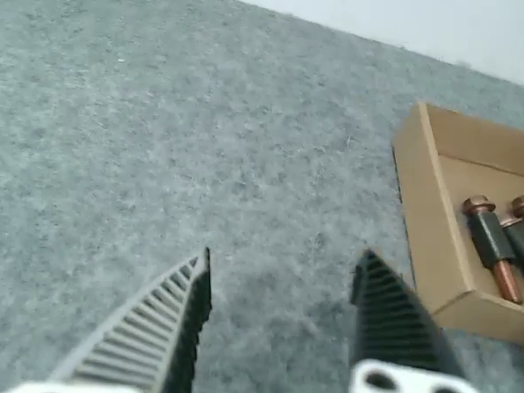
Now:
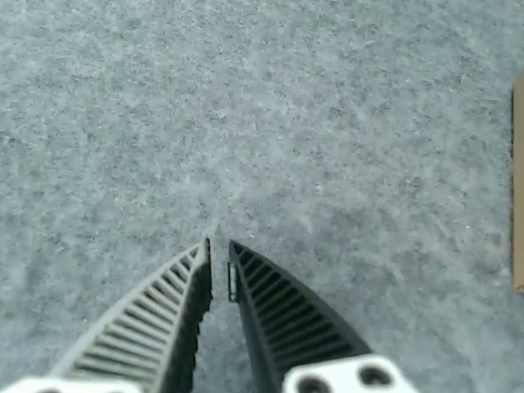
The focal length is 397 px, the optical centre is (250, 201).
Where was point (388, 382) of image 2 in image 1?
on the gripper
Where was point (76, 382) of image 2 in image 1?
on the gripper
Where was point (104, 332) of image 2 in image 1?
on the gripper
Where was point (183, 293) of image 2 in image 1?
on the gripper
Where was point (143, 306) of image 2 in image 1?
on the gripper
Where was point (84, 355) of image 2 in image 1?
on the gripper
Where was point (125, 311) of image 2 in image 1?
on the gripper
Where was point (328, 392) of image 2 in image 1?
on the gripper
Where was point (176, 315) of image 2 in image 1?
on the gripper
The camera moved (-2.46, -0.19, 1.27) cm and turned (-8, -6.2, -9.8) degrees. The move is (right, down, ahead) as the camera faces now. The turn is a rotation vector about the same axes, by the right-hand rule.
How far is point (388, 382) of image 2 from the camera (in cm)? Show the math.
Same point in image 1: it moves with the camera, so can't triangulate
Estimated depth ~ 7.6 cm
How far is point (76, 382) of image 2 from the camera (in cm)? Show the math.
Same point in image 1: it moves with the camera, so can't triangulate
Estimated depth ~ 7.4 cm
